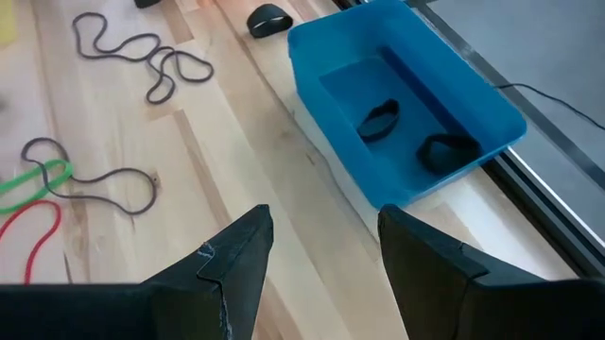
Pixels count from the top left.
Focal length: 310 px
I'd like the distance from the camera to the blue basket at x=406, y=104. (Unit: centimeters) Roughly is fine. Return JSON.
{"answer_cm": 32}
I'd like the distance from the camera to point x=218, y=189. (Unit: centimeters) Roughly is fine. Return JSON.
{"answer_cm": 27}
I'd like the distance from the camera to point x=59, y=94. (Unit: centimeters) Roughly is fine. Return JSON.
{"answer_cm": 32}
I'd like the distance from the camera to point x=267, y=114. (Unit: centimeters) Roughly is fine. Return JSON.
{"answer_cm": 31}
